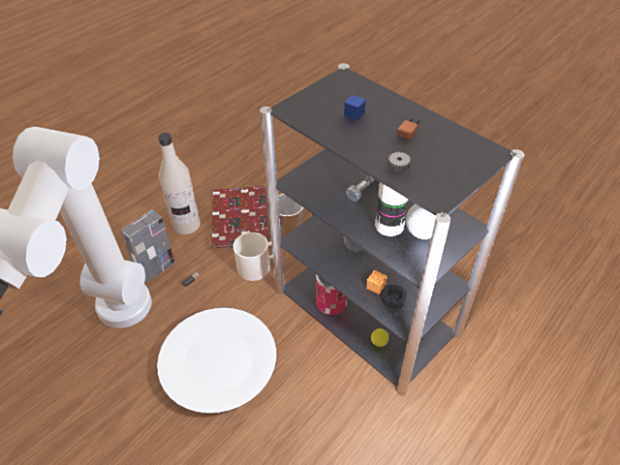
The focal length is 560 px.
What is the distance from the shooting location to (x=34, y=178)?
37.20 inches

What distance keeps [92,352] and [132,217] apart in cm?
42.9

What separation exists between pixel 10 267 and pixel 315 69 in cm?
145.3

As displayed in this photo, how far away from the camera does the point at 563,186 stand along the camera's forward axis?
1634 millimetres

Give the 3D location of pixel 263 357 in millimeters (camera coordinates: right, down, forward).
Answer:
(-102, 279, 1243)

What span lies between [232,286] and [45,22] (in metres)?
1.669

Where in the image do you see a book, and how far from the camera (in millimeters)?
(237, 214), 1554 millimeters

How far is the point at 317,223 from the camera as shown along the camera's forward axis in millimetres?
1291

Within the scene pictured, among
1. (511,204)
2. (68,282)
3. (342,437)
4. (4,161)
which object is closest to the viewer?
(342,437)

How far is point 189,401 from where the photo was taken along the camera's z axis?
1.170m

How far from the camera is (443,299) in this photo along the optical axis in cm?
114.1

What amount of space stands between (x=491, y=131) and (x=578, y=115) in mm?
319

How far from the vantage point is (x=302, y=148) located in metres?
1.764

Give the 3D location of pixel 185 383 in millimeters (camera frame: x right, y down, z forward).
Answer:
(-270, 326, 1210)

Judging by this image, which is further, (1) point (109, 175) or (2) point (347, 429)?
(1) point (109, 175)

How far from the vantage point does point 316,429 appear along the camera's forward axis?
1.145m

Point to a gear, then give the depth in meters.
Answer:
[399, 162], 0.874 meters

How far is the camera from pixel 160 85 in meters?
2.015

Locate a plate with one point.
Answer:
(216, 359)
